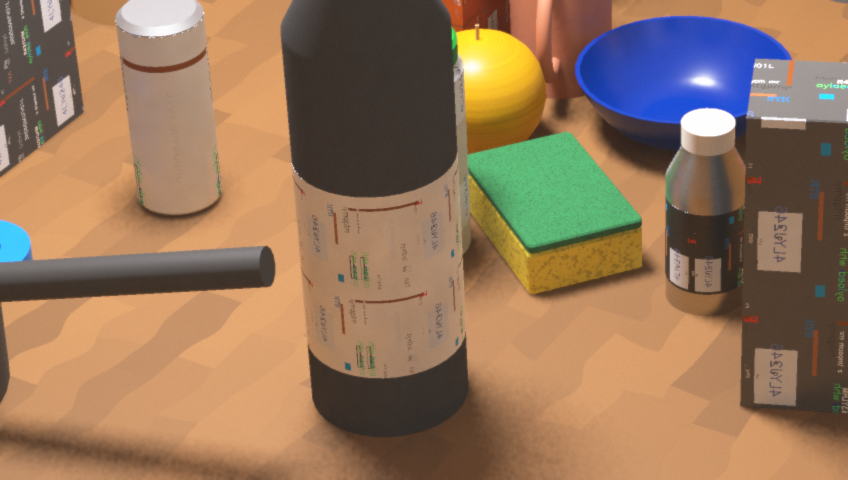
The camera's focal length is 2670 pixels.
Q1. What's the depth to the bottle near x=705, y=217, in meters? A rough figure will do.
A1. approximately 1.5 metres

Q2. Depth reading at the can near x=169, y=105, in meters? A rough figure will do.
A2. approximately 1.6 metres

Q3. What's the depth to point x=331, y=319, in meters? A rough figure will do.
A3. approximately 1.4 metres

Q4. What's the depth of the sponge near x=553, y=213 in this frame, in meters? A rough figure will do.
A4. approximately 1.6 metres

